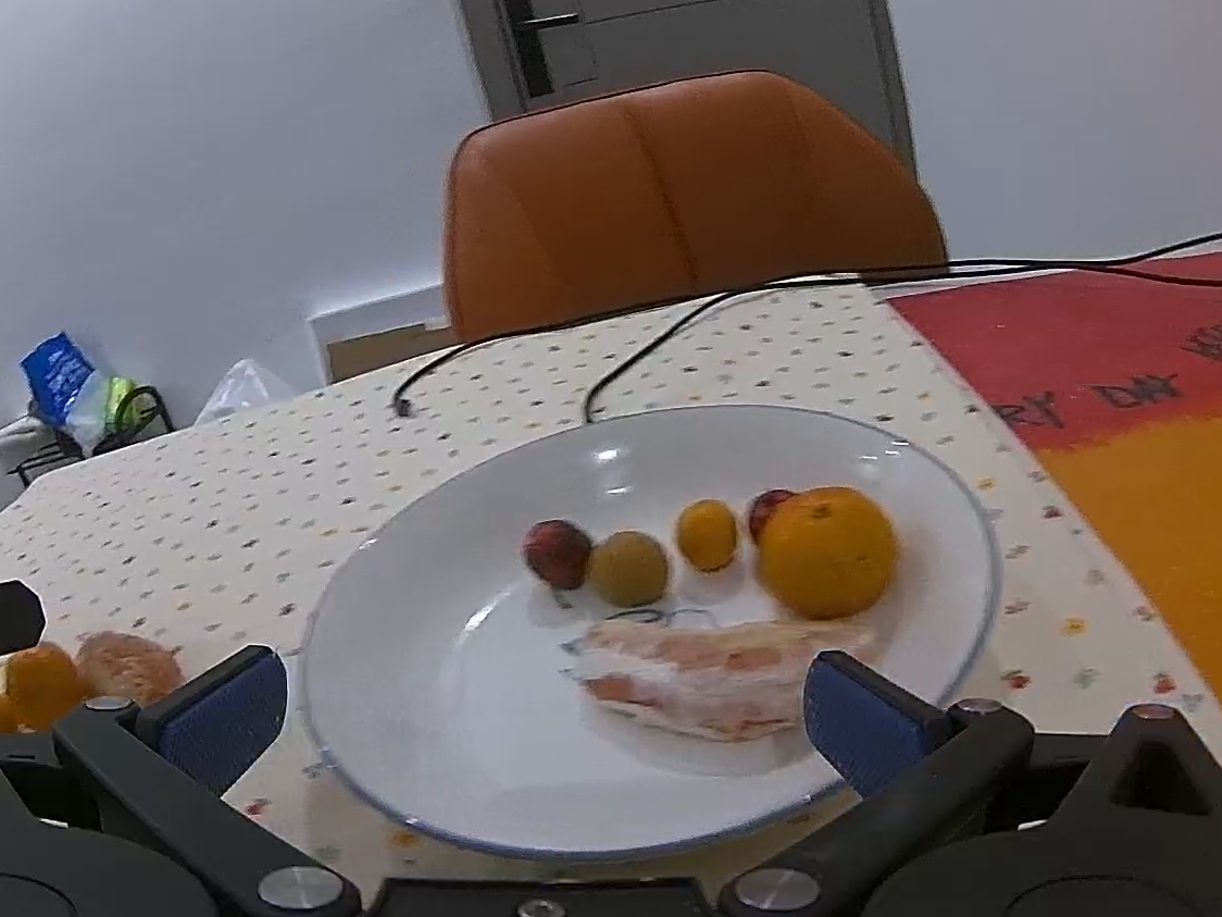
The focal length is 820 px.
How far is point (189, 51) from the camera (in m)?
1.572
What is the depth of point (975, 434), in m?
0.314
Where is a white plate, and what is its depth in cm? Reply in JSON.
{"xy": [453, 755], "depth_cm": 22.6}
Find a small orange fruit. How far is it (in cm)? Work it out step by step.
Location: (706, 534)
Opposite edges: (707, 499), (707, 573)
Apparent size = 573 - 499 = 74 px
Physical size ≈ 2.6 cm
Depth = focal length * physical size / apparent size = 820 * 2.6 / 74 = 28.8 cm
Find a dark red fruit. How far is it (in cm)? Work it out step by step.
Location: (559, 554)
Opposite edges: (521, 546), (588, 563)
Apparent size = sqrt((588 - 521)^2 + (563 - 546)^2) = 69 px
Physical size ≈ 2.4 cm
Depth = focal length * physical size / apparent size = 820 * 2.4 / 69 = 28.5 cm
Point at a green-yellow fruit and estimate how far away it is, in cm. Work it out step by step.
Location: (630, 570)
Opposite edges: (588, 570), (670, 570)
Apparent size = 670 - 588 = 82 px
Physical size ≈ 2.7 cm
Depth = focal length * physical size / apparent size = 820 * 2.7 / 82 = 27.0 cm
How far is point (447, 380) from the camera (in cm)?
54.7
